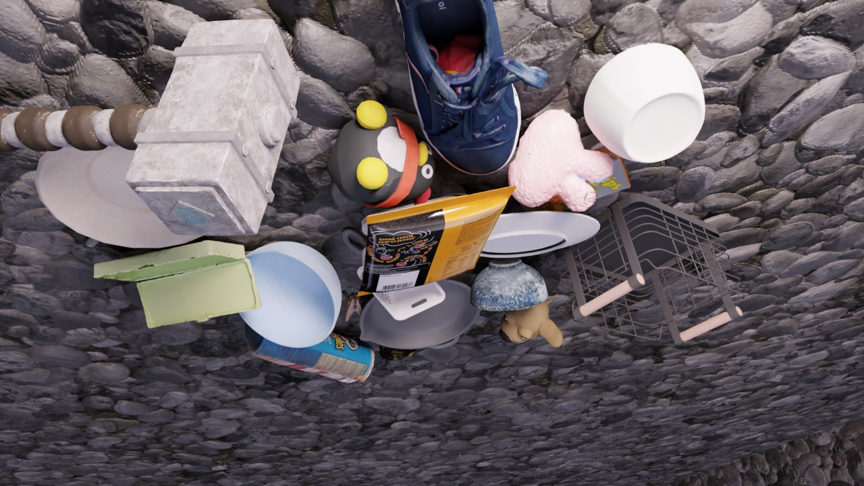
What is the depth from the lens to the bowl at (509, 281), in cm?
90.3
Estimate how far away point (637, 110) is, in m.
0.59
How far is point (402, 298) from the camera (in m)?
0.82
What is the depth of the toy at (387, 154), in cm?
64.2
